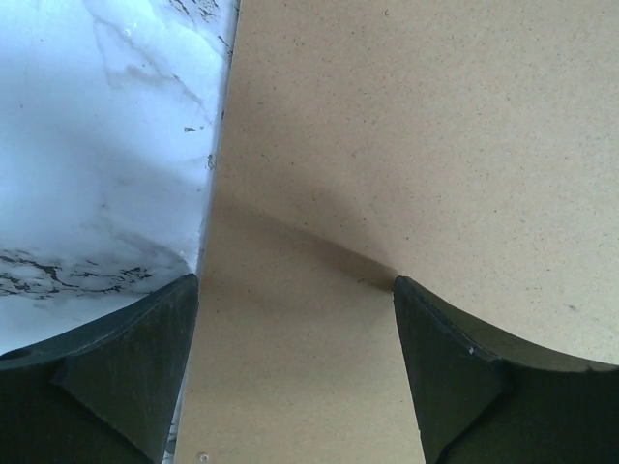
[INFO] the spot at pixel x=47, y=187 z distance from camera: 11.5 centimeters
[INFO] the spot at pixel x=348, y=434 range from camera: 18.9 centimeters
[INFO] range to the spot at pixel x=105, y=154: 12.0 centimeters
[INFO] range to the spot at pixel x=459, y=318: 9.9 centimeters
